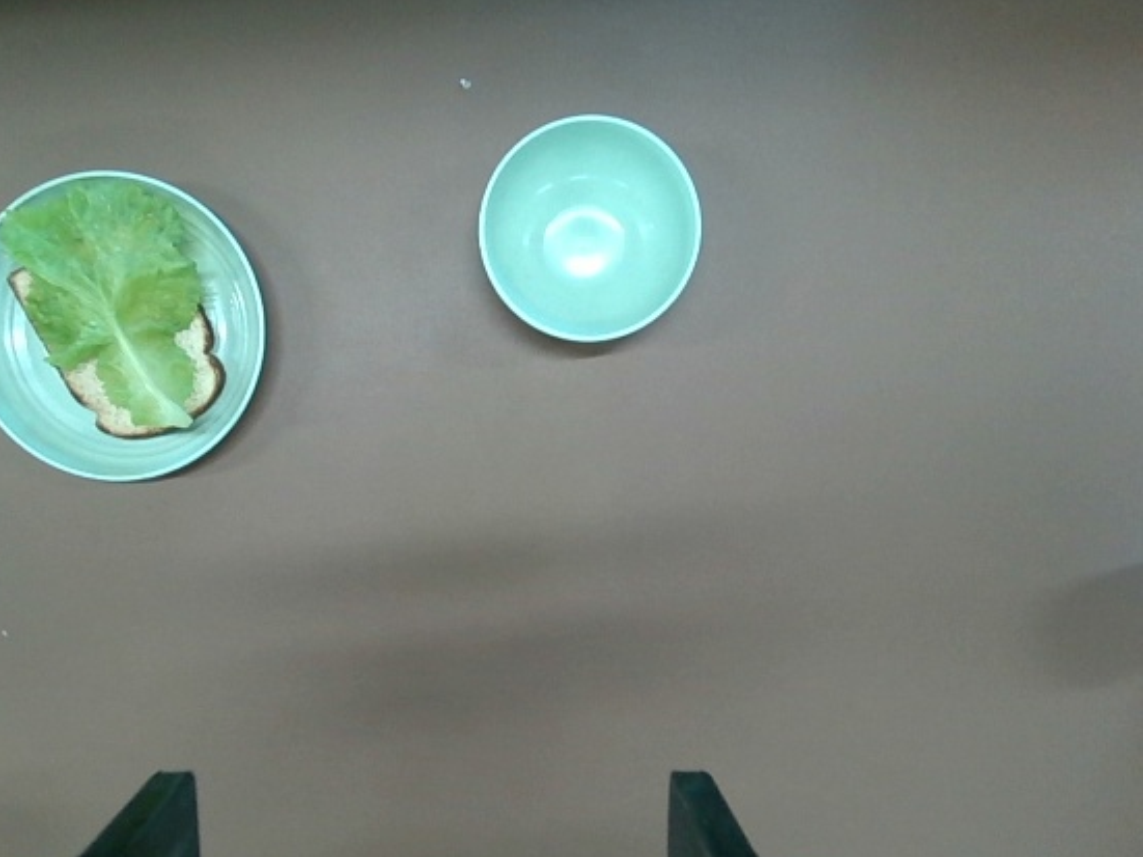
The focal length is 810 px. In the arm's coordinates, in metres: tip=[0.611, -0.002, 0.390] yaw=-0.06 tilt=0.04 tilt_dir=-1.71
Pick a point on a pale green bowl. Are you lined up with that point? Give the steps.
Pale green bowl: at (592, 206)
Where the gripper would land: (473, 502)
Offset right in the image ≈ 0.080 m
Offset up in the image ≈ 0.196 m
Image right, in the arm's axes = (cos(yaw), sin(yaw)) = (cos(-0.06), sin(-0.06)) = (0.998, -0.060)
Image up, in the arm's axes = (-sin(yaw), cos(yaw)) = (0.060, 0.998)
Move = offset right × image right + offset up × image up = 0.080 × (0.998, -0.060) + 0.196 × (0.060, 0.998) = (0.092, 0.191) m
New position = tip + move = (0.611, -0.002) + (0.092, 0.191) = (0.703, 0.189) m
Distance to move = √(0.092² + 0.191²) = 0.212 m
Lined up (within 0.02 m)? 0.212 ≥ 0.02, so no
